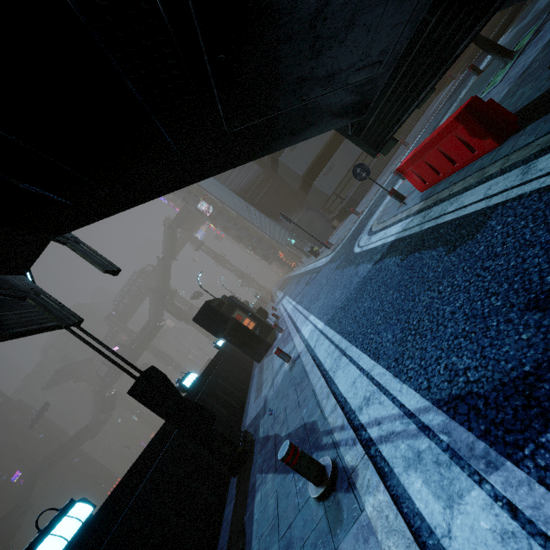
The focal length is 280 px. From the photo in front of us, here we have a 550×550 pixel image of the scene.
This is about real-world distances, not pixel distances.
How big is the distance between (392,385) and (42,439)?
83.3 m

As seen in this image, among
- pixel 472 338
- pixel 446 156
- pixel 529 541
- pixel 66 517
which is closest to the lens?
pixel 529 541

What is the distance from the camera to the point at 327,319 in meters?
7.70

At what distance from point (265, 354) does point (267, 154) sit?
10.8 meters

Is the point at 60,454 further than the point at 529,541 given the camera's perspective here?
Yes

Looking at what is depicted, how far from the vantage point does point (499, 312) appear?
2592 millimetres

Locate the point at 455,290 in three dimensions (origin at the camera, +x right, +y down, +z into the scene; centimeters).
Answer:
(222, 19, 341)

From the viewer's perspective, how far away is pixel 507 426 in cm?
191

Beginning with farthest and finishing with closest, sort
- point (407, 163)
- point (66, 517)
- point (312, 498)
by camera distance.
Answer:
point (407, 163) > point (66, 517) > point (312, 498)

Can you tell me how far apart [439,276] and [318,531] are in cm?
342

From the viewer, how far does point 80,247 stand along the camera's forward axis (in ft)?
17.5

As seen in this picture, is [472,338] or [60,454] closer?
[472,338]

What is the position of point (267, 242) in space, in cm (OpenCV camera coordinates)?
(-144, -603, 5086)

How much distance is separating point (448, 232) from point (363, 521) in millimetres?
4148

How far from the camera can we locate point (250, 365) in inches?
581

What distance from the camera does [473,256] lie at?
3.52 m

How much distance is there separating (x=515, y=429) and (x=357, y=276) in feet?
19.9

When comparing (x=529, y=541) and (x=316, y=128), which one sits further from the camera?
(x=316, y=128)

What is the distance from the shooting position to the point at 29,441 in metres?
58.5

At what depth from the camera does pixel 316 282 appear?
551 inches

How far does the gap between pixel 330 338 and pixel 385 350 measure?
254cm

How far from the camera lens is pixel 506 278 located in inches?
110

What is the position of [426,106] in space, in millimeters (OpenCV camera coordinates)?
(10890, -12134, 19926)
